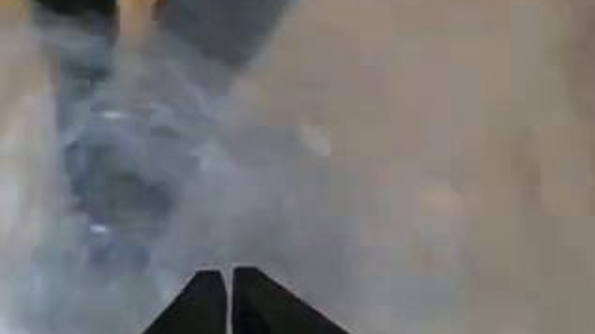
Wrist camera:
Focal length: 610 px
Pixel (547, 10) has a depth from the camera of 26.5 cm.
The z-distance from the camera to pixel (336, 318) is 22.8 cm.
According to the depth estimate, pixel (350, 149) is 24.2 cm from the camera.
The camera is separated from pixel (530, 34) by 26.2 cm.
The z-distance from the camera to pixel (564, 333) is 24.0 cm.
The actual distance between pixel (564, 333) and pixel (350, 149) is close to 10.2 cm.
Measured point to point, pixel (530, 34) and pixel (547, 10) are 1.3 cm apart.
